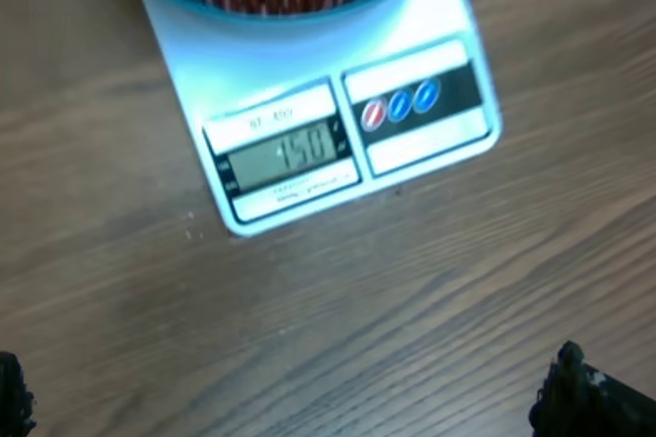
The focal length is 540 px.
| forward distance from the gripper tips along the tool axis to the white scale at <338, 105> | 7.7 inches |
| the white scale at <338, 105> horizontal offset from tool tip | right by 0.9 inches |
